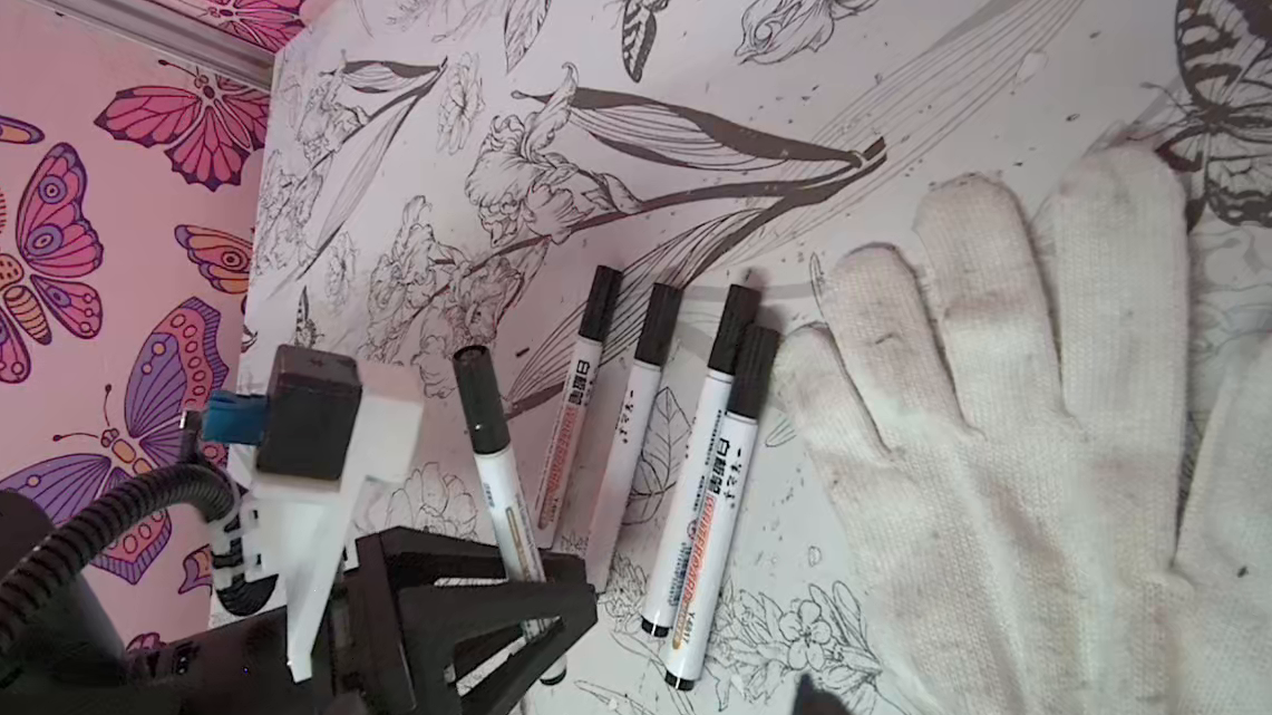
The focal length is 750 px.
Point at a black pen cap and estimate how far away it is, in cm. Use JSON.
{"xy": [475, 363], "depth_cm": 26.0}
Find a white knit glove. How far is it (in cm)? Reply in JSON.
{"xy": [1106, 641], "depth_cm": 20.4}
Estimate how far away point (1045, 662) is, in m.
0.21
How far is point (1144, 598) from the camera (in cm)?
19.9
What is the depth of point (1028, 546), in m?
0.22
